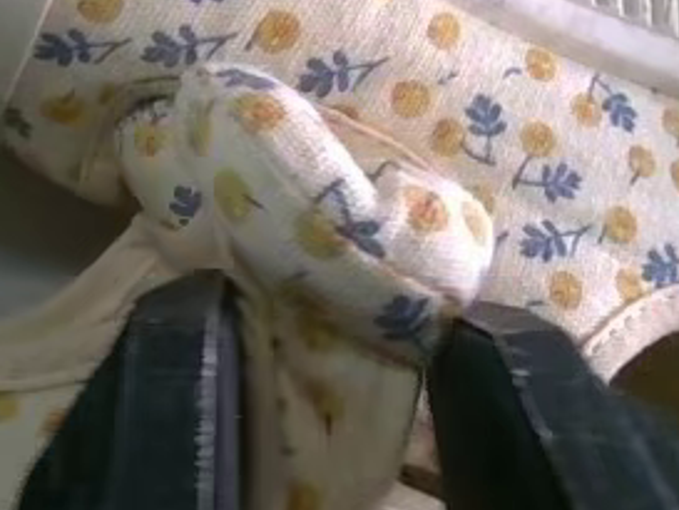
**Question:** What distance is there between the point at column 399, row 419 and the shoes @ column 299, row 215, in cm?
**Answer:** 2.3 centimetres.

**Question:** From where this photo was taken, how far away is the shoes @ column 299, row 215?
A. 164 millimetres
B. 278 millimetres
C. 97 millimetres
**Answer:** C.

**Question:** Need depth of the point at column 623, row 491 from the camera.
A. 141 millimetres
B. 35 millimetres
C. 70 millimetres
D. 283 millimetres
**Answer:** C.

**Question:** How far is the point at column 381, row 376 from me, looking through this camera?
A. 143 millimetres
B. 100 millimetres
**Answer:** B.

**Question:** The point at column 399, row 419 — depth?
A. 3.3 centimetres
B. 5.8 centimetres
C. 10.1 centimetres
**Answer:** C.

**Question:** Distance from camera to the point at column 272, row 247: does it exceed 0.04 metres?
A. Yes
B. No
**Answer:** A.

